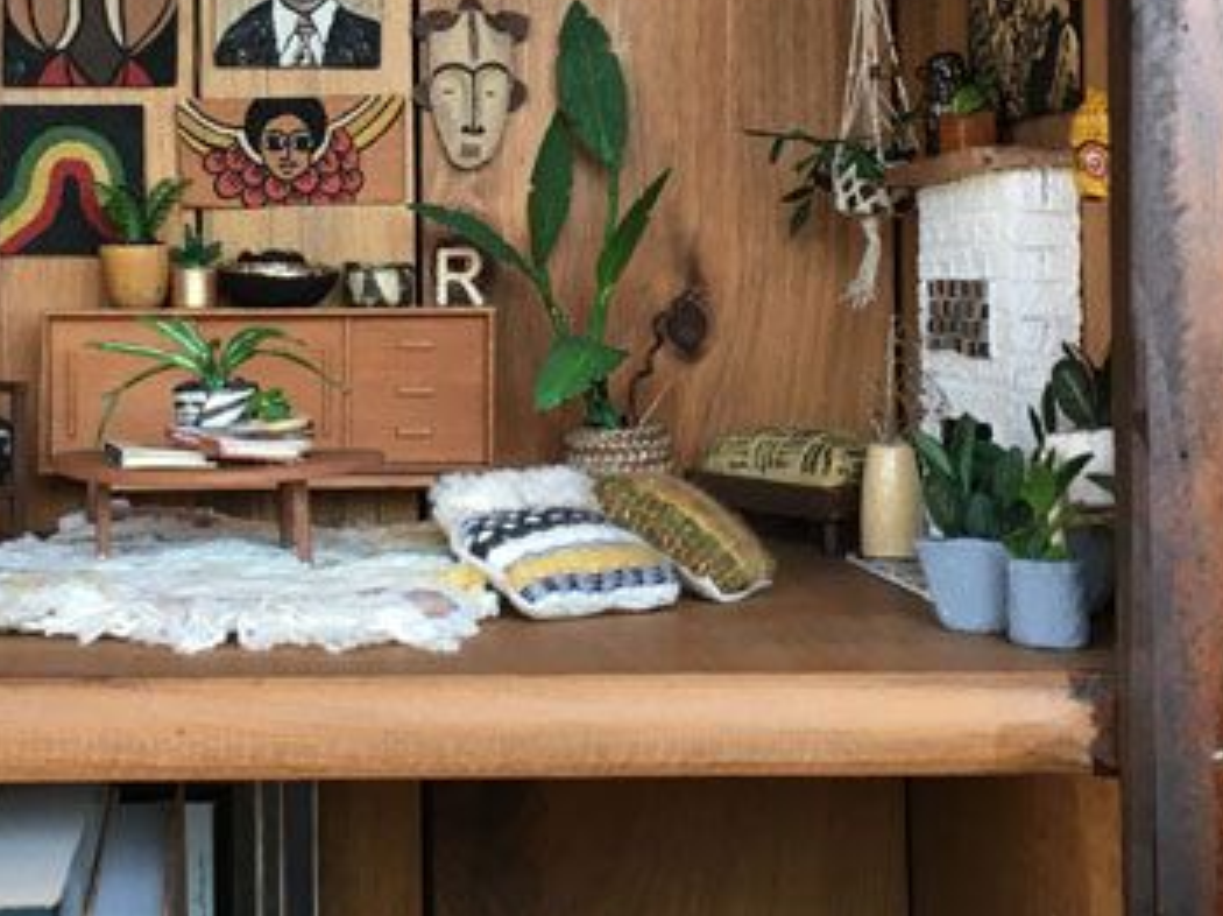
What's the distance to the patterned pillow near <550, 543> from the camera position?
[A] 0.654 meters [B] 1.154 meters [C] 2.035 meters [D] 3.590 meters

A

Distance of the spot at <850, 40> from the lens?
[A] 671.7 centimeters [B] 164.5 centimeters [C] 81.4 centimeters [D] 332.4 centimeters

C

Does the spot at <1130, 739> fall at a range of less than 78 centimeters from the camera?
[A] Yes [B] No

A

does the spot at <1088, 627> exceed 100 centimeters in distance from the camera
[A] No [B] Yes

A

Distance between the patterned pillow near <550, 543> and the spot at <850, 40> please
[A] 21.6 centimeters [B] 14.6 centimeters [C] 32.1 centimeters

A

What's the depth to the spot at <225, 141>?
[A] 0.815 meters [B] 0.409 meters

A

